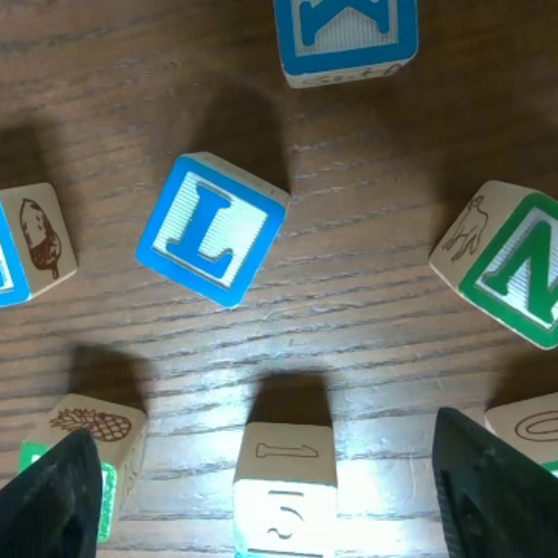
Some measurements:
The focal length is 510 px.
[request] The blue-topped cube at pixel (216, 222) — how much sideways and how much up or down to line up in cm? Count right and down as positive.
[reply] -0.9, -3.2
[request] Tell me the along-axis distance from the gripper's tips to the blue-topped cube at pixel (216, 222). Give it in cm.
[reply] 4.7
